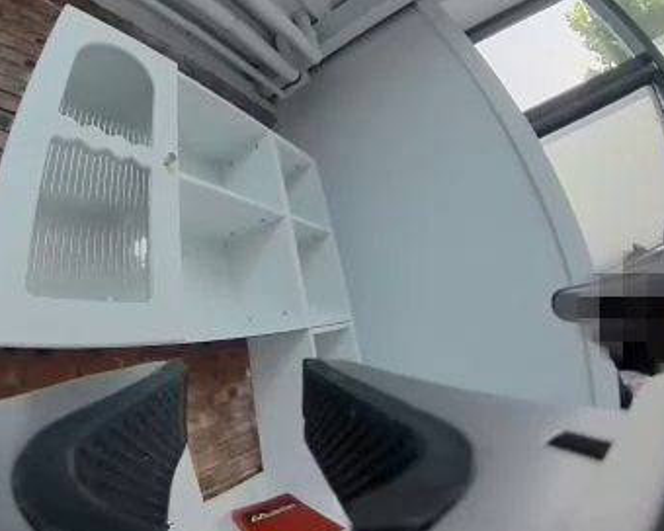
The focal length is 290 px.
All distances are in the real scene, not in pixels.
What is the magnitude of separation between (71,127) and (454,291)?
1318 millimetres

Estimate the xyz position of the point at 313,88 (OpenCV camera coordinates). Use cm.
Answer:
(-6.8, -109.4, 165.0)

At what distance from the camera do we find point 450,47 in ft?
4.206

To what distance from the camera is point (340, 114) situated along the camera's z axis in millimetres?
1544

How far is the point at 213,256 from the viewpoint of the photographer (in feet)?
2.830

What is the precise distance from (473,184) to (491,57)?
1.039 m

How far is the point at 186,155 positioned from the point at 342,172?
0.863 m

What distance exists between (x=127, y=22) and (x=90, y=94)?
965 mm

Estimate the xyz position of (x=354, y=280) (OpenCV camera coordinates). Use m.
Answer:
(0.105, 0.069, 1.415)

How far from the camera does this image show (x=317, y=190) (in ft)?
3.798

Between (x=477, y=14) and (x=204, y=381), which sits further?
(x=477, y=14)

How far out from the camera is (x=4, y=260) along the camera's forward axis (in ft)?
0.684

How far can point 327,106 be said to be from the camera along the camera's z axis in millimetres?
1591

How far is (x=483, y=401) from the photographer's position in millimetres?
86

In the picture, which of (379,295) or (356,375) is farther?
(379,295)

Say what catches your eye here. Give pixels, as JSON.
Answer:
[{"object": "red book", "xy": [288, 530]}]

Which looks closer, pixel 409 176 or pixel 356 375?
pixel 356 375

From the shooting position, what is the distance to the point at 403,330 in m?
1.296
